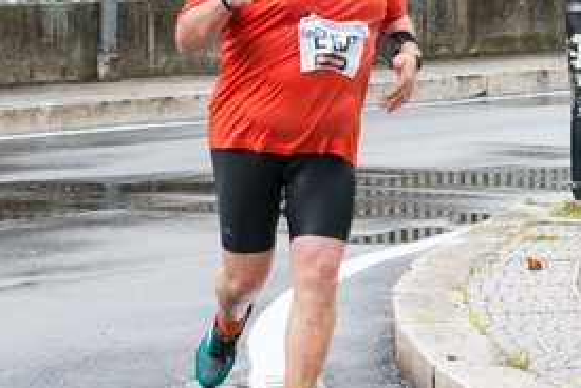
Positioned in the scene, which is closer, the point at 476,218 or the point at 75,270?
the point at 75,270

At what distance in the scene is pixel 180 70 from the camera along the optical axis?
25016 millimetres

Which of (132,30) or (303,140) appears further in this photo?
(132,30)

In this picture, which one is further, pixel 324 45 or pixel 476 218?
pixel 476 218

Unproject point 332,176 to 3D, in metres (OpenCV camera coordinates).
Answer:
(0.12, -0.05, 7.93)

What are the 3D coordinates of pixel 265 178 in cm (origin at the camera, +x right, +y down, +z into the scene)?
(-7, -5, 800)

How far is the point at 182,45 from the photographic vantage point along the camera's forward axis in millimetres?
8007

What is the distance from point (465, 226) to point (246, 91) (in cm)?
599

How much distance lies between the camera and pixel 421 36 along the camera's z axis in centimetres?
2742

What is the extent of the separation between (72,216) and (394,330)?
14.3 ft

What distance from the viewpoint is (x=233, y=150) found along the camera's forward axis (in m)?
7.99

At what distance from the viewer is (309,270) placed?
7.84 metres

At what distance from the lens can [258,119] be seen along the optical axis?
25.9 ft

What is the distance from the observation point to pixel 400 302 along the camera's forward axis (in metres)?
10.1

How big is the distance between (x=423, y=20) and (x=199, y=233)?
14.3m

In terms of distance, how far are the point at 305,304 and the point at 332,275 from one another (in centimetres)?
12

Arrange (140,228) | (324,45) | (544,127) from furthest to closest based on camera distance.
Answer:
(544,127)
(140,228)
(324,45)

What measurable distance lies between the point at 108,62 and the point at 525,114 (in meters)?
4.12

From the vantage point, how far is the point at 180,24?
26.0 ft

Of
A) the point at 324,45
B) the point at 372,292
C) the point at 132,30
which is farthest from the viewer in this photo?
the point at 132,30

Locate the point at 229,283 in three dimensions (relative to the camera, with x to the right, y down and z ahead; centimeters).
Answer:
(-18, 27, 827)

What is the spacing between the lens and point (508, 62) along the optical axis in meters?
27.3

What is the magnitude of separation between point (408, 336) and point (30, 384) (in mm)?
1276
